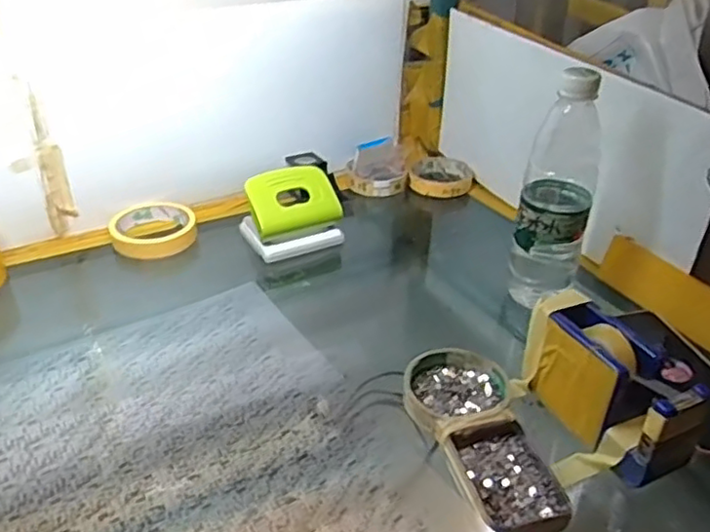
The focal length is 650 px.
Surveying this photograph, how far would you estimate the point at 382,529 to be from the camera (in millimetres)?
423

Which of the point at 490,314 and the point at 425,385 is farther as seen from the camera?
the point at 490,314

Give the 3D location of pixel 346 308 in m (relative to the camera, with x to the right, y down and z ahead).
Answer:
(-0.014, 0.073, 1.118)

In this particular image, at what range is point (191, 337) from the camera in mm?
607

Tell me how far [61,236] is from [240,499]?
1.452 ft

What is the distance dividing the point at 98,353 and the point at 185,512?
203 mm

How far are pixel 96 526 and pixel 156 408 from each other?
0.357 feet

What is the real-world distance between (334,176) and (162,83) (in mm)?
278

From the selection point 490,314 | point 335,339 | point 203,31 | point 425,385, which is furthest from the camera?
point 335,339

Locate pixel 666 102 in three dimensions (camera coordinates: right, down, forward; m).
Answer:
(0.277, -0.145, 0.580)

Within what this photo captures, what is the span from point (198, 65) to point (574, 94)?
0.555 m

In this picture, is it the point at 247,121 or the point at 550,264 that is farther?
the point at 247,121

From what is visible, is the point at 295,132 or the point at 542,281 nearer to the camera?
the point at 542,281

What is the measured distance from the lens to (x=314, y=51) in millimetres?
903

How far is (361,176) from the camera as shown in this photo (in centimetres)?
86.7

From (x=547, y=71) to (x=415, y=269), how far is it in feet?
1.444

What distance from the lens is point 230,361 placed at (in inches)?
22.64

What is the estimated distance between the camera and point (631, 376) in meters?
0.457

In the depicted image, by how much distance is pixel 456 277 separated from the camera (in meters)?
1.005

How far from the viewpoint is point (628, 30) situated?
0.720 m

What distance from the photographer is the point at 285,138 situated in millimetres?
952

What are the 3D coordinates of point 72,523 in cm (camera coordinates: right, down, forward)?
(-18.8, 17.1, 43.4)

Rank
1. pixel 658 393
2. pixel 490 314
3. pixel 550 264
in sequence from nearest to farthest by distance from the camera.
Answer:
pixel 658 393 < pixel 550 264 < pixel 490 314
